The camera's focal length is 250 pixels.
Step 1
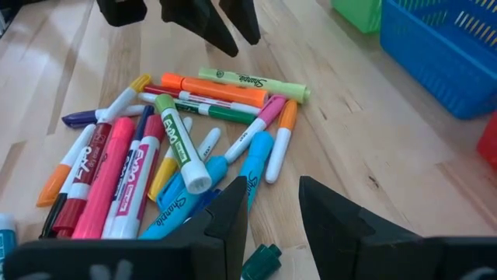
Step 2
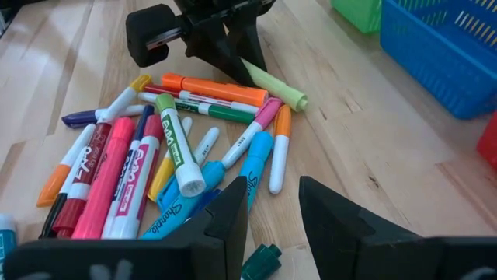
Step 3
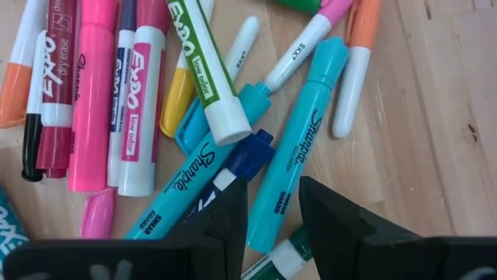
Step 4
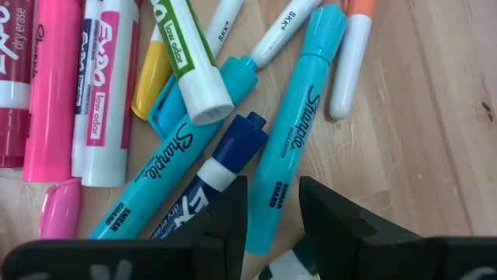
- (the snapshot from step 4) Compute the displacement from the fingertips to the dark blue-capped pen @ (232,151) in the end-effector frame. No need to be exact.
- left: 0.02 metres; up: 0.01 metres; forward: 0.01 metres
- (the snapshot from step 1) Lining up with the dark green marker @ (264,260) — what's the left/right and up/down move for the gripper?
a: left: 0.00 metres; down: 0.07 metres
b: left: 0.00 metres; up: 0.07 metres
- a
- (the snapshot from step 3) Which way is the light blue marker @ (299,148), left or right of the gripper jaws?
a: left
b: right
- b
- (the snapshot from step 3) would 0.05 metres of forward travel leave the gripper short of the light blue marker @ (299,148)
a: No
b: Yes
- a
